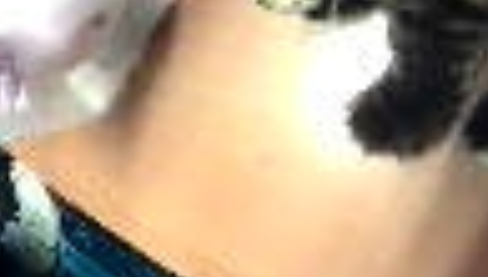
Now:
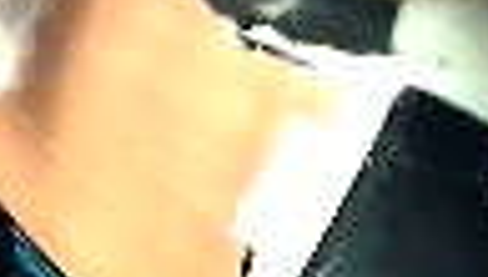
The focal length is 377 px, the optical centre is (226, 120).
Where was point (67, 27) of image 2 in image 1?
[149, 76]
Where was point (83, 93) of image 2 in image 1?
[161, 106]
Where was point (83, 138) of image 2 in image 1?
[159, 134]
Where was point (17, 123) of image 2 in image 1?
[103, 136]
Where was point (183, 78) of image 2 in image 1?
[225, 87]
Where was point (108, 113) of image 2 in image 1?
[179, 115]
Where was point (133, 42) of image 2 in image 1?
[196, 73]
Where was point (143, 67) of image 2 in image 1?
[202, 85]
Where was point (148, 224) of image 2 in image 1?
[204, 179]
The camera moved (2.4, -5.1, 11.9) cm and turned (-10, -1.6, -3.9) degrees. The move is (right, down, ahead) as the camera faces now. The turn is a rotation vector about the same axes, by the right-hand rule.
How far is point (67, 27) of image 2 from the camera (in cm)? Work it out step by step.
In image 1: (149, 76)
Lens distortion: too large to triangulate
Depth ≈ 15.3 cm
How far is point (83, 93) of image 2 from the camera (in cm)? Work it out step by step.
In image 1: (161, 106)
Lens distortion: too large to triangulate
Depth ≈ 15.9 cm
